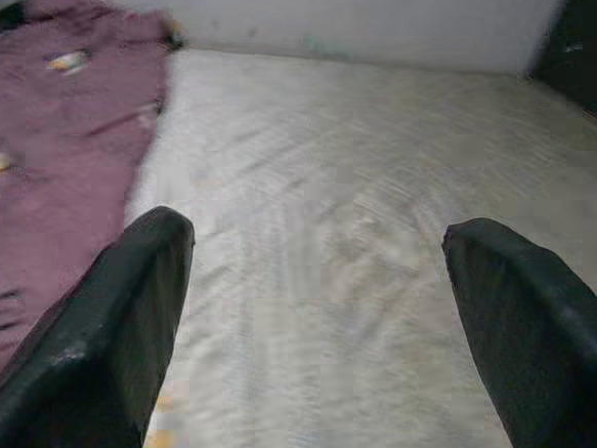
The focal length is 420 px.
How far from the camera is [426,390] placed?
0.511m

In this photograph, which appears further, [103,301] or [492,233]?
[492,233]

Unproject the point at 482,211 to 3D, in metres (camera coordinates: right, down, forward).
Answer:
(0.359, -0.025, 0.824)

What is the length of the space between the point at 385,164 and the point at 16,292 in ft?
2.313

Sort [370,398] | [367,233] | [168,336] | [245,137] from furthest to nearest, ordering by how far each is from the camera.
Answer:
[245,137] → [367,233] → [370,398] → [168,336]

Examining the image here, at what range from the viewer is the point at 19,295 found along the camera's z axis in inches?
19.62

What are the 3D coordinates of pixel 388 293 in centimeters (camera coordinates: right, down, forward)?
(13.2, 10.2, 62.2)

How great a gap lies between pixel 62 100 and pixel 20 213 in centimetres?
37.2

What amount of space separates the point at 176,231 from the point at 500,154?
1.097 m

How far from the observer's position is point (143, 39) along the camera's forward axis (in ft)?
3.794

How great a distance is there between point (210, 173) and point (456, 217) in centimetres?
47.3

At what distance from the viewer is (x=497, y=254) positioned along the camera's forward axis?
82 mm

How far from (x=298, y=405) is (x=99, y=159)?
54.3 cm

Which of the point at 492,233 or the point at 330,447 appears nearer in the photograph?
the point at 492,233

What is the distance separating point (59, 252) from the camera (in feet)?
1.825

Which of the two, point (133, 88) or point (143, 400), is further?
point (133, 88)

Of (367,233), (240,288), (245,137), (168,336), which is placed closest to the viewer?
(168,336)

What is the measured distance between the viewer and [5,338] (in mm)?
452

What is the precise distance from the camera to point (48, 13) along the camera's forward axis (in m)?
1.122

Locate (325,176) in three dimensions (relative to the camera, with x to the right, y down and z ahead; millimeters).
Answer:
(53, -95, 841)

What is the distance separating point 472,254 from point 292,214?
64.3cm

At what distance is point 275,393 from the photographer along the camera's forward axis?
1.577 ft

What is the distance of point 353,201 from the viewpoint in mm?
789
